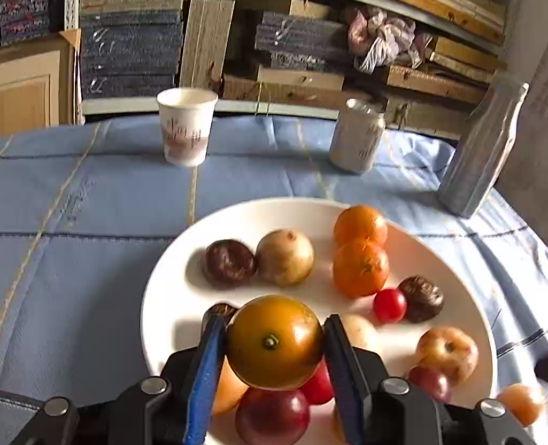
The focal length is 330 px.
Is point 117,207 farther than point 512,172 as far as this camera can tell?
No

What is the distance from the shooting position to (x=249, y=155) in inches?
17.43

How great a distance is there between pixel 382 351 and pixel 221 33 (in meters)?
1.21

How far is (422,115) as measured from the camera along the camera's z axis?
1.30 m

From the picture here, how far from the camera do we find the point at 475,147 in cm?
36.9

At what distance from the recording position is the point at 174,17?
0.98 metres

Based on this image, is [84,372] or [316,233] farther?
[316,233]

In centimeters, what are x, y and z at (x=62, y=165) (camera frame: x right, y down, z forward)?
(-27.7, -8.0, 36.4)

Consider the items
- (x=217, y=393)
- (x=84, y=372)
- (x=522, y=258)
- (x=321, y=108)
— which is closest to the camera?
(x=217, y=393)

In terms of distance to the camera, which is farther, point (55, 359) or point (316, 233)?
point (316, 233)

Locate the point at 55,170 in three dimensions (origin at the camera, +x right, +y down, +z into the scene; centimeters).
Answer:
(-28.0, -7.2, 35.2)

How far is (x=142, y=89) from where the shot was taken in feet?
3.68

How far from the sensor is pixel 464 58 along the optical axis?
1.16 metres

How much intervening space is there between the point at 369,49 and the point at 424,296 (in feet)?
3.67

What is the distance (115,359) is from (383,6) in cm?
139.6

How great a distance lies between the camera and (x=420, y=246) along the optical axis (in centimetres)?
28.8

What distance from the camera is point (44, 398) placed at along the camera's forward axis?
0.15 meters

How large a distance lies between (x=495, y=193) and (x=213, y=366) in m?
0.55

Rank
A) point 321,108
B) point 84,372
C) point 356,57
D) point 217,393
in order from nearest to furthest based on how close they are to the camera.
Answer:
point 217,393, point 84,372, point 356,57, point 321,108

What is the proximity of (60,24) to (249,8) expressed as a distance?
0.74m

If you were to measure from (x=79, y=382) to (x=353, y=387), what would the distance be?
188 millimetres

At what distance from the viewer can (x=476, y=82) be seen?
3.969 ft

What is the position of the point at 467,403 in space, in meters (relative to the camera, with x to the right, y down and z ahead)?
(0.131, 0.120, 0.169)
